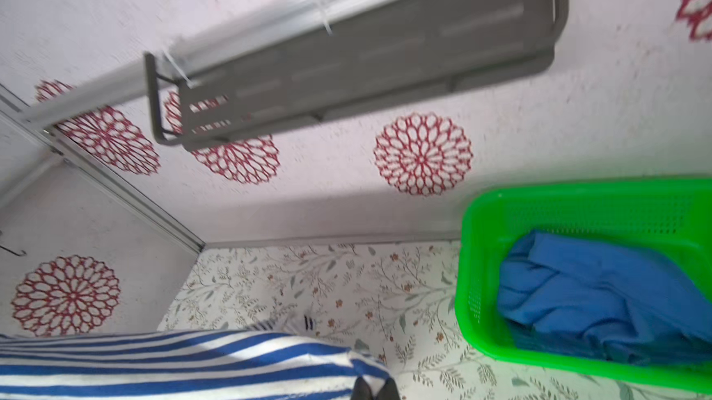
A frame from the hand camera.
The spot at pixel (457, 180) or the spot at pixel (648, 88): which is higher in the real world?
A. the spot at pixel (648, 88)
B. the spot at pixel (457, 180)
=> A
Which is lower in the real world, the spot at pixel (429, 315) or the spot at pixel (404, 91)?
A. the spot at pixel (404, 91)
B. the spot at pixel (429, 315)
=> B
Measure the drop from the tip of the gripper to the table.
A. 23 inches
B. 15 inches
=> B
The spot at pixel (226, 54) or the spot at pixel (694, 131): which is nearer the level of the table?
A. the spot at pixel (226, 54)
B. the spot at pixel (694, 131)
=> B
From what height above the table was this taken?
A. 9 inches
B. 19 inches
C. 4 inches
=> B
